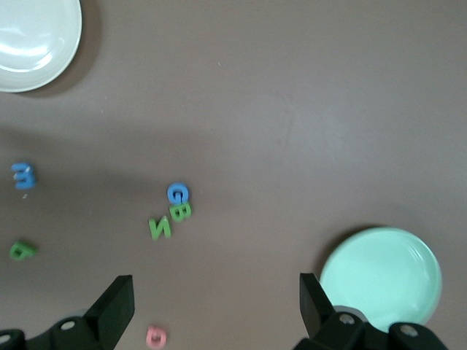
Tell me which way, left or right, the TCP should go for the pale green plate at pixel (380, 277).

right

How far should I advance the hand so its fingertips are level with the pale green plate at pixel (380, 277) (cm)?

29.0 centimetres

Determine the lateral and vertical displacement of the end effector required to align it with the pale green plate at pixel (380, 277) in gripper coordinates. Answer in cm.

25.8 centimetres to the right, 14.6 centimetres down

